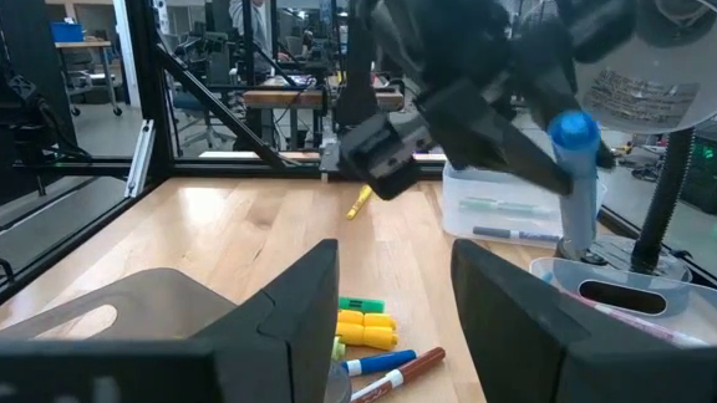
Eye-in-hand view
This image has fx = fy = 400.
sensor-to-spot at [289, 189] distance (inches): 30
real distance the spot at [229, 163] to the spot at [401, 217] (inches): 17
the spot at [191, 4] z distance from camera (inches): 109
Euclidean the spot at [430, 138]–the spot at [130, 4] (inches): 29
